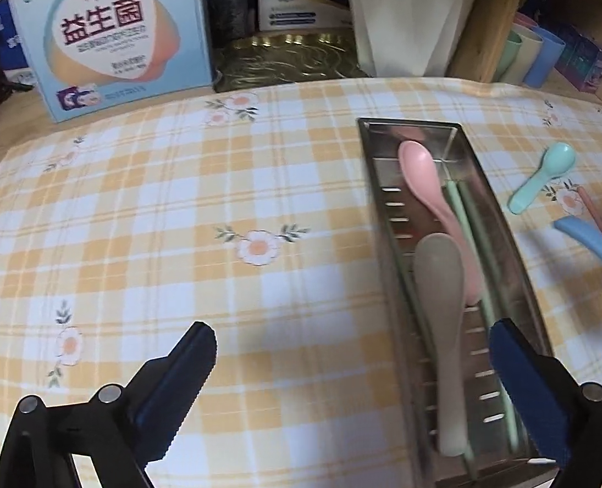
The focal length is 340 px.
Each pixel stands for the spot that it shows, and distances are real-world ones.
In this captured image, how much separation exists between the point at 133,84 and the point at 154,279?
0.313 m

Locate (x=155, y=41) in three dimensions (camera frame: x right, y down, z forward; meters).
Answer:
(-0.196, -0.249, 0.347)

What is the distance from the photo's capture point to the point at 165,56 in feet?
1.207

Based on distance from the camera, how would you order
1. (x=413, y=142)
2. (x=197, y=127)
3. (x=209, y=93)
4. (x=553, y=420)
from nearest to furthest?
(x=553, y=420) → (x=413, y=142) → (x=197, y=127) → (x=209, y=93)

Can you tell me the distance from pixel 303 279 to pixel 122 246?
0.485ft

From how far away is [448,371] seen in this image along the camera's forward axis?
0.171 m

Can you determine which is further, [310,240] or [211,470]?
[310,240]

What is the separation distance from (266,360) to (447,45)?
39.3 cm

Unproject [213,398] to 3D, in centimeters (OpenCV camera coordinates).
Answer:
(-5.5, 9.3, 18.5)

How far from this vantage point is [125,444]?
0.181 feet

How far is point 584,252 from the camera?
23.2 centimetres

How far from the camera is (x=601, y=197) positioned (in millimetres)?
271

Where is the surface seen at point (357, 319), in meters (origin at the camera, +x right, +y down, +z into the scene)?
(0.035, 0.049, 0.213)

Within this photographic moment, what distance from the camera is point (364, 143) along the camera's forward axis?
24.7 centimetres

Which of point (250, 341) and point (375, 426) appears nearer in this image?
point (375, 426)

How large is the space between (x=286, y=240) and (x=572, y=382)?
20.6 cm

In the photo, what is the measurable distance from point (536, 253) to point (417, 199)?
115mm

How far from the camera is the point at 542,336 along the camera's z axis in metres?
0.157

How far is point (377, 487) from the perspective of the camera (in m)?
0.153

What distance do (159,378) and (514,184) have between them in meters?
0.329

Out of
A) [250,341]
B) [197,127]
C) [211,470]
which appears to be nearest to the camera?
[211,470]

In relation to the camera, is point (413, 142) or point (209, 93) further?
point (209, 93)

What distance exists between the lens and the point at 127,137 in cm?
32.1
